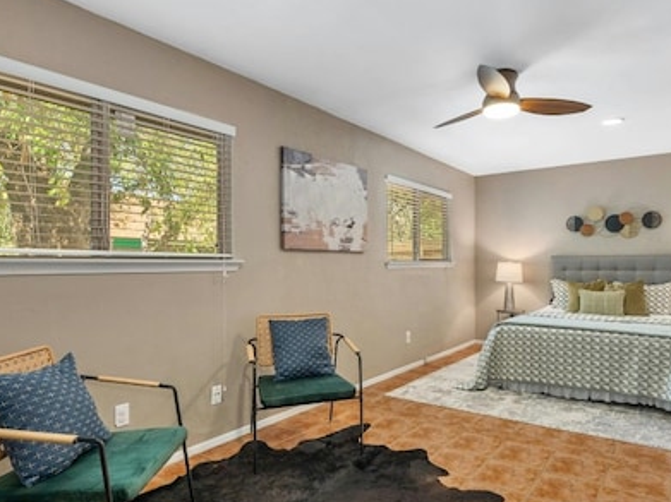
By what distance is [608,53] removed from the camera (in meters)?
2.68

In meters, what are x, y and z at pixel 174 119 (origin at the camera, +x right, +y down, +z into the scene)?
(-0.96, -0.80, 2.94)

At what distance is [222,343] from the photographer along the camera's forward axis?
314cm

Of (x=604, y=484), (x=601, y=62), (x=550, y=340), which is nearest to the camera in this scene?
(x=604, y=484)

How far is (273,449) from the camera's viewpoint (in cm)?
295

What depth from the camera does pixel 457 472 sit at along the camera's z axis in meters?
2.48

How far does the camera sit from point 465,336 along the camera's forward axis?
6.14 meters

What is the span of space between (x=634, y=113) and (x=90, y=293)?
427 cm

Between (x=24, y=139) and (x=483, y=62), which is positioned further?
(x=483, y=62)

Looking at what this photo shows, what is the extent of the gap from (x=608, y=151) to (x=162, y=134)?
466 cm

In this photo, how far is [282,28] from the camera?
2642mm

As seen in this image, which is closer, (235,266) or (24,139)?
(24,139)

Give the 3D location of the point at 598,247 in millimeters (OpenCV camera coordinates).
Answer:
(3346, -43, 5381)

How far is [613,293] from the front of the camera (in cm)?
452

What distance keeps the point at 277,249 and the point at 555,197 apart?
13.3ft

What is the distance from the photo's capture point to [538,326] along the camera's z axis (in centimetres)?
392

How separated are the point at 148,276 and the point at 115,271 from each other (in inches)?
7.5

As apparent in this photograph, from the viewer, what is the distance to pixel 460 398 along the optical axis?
3825mm

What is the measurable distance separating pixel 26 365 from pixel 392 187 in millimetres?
3520

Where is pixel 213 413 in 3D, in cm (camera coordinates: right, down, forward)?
(-78, 108, 309)

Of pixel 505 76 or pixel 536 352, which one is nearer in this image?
pixel 505 76

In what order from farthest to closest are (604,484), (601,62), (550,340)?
1. (550,340)
2. (601,62)
3. (604,484)

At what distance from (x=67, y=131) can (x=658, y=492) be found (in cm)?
357
